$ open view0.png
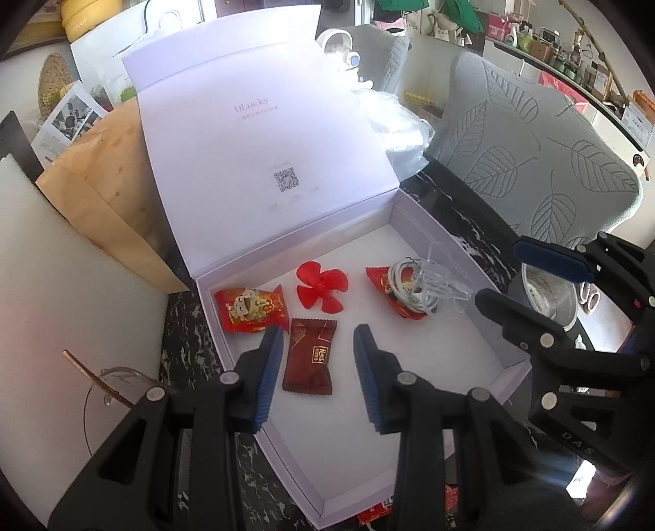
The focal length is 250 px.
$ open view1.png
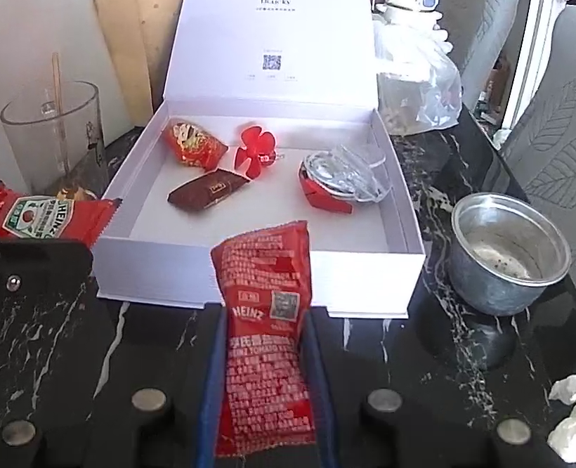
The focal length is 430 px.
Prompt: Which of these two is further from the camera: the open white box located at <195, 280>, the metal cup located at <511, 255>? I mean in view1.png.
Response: the metal cup

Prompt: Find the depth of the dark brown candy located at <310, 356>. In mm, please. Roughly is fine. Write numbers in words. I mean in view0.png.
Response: two hundred two millimetres

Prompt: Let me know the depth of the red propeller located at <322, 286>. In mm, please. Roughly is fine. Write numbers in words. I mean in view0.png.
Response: two hundred twenty-three millimetres

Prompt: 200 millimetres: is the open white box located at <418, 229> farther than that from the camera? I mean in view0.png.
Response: yep

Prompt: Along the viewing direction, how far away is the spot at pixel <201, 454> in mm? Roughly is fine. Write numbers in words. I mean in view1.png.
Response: seventy millimetres

